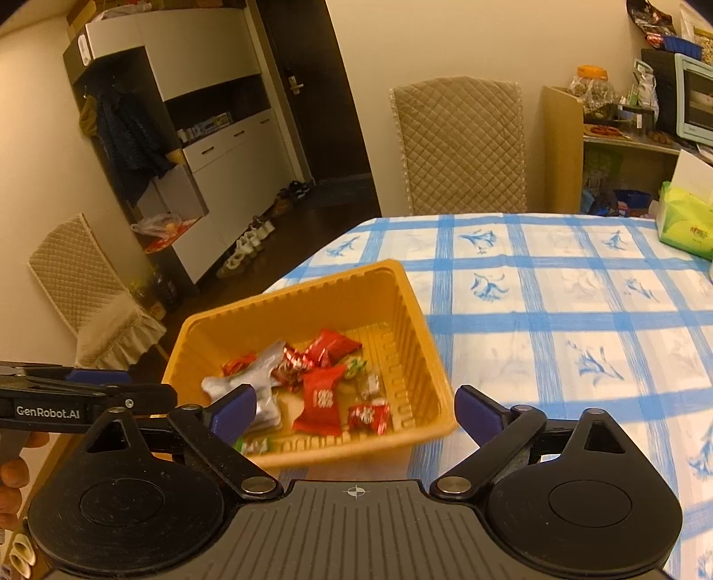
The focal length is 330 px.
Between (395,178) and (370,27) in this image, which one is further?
(395,178)

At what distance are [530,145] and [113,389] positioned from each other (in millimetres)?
1377

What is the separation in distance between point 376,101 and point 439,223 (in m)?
0.885

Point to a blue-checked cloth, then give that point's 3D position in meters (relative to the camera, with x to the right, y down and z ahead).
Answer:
(557, 312), at (0.228, 0.005, 0.330)

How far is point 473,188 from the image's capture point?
1041 millimetres

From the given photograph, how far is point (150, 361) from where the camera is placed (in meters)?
1.606

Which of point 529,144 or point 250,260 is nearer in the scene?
point 529,144

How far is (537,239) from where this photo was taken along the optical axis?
1.448 ft

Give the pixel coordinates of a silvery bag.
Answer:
(254, 379)

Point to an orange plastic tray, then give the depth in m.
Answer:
(401, 312), 0.326 m

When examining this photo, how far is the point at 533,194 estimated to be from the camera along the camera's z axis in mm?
1177

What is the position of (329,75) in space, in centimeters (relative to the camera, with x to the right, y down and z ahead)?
(-24.0, -204.4, 240.8)

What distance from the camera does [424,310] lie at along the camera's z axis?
387mm

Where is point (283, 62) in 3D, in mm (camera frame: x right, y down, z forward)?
(-667, -2255, 2394)

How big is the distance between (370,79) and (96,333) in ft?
5.486

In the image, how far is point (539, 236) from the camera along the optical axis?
1.464 ft

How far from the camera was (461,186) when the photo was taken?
105.0 cm

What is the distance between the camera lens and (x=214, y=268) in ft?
7.293

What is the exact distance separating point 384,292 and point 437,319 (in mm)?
69

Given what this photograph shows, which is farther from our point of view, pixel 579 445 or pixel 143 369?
pixel 143 369
